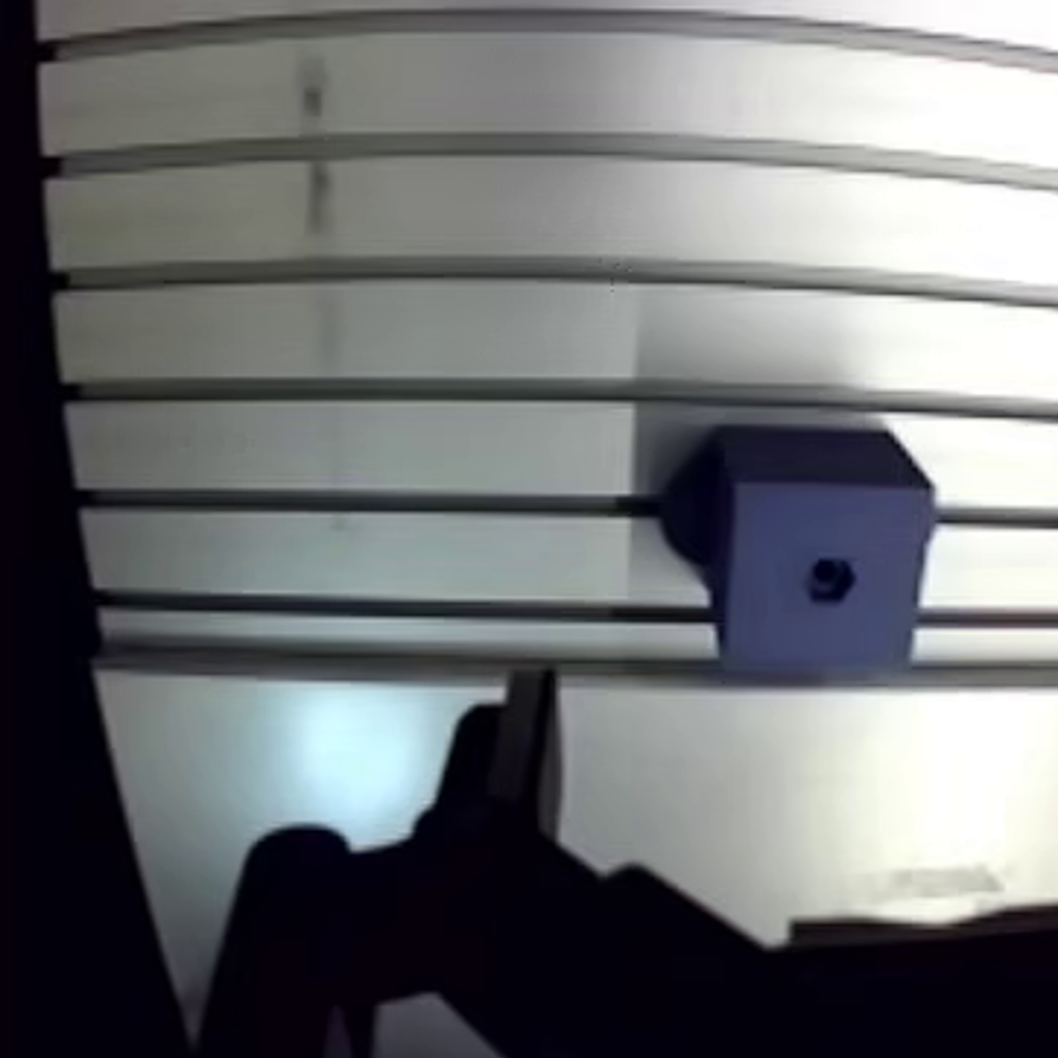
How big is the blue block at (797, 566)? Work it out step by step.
Real span ~ 9.6 cm
Opposite edges: (797, 431), (797, 676)
Span in pixels = 676 - 431 = 245 px
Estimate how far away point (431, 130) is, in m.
0.407
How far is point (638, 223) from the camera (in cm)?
42.6
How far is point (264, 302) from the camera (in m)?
0.432
